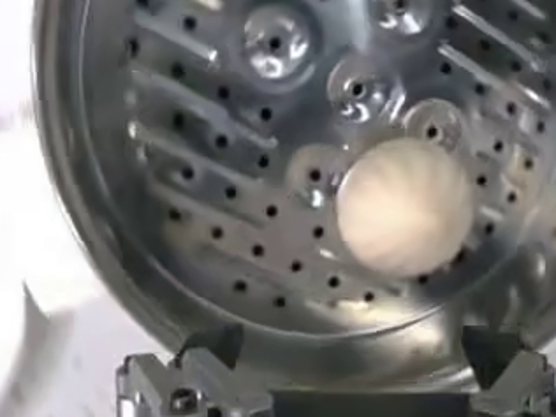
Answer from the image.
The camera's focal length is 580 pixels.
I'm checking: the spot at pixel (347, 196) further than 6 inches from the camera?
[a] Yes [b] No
a
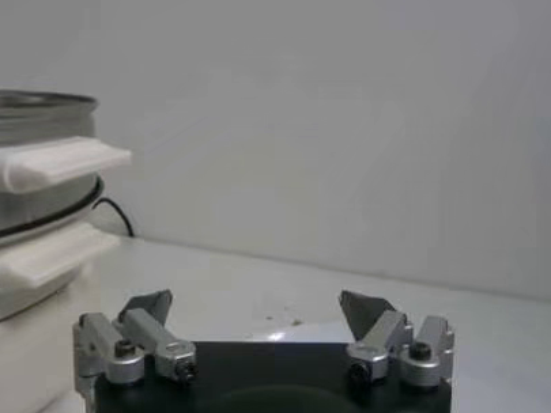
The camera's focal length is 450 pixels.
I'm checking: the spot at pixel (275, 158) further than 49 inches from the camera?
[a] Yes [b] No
b
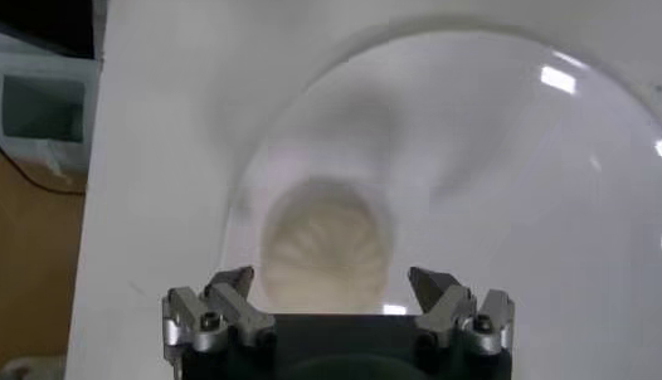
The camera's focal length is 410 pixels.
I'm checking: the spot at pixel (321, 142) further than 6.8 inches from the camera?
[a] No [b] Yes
b
